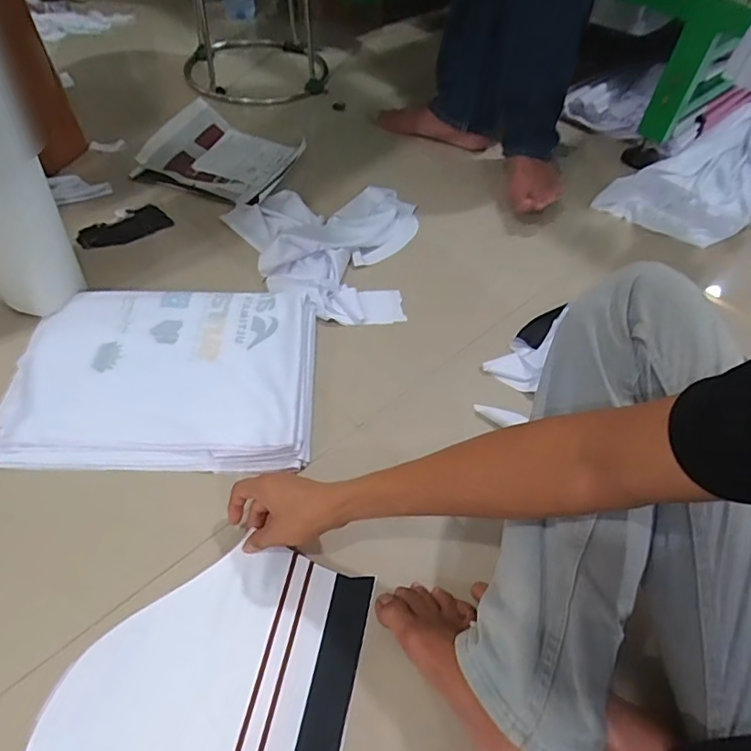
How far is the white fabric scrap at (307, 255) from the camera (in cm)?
88.1
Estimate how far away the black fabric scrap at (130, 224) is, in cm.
91.0
